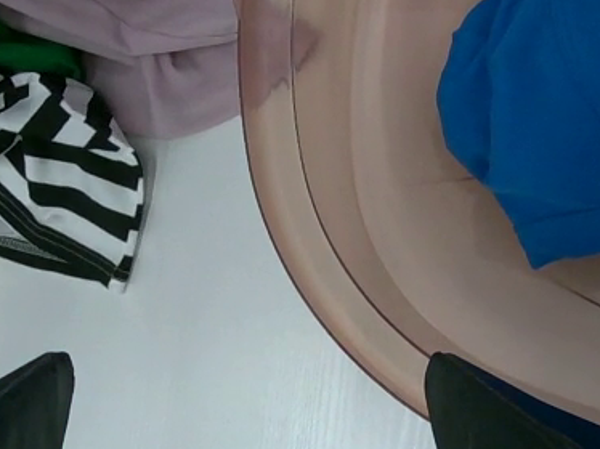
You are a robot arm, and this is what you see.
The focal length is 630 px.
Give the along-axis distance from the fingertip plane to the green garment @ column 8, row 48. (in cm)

29.7

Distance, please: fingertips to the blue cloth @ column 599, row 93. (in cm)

21.2

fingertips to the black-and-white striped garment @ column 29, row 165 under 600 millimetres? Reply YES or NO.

YES

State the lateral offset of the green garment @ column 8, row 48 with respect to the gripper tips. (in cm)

left: 15.7

